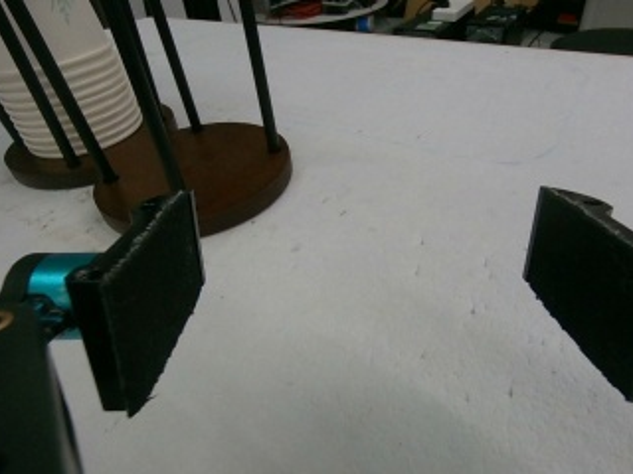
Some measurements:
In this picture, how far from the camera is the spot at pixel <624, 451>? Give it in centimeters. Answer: Close to 11.5 centimeters.
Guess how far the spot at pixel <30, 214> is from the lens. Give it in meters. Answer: 0.240 meters or so.
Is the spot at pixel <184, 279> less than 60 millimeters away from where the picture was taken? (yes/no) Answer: No.
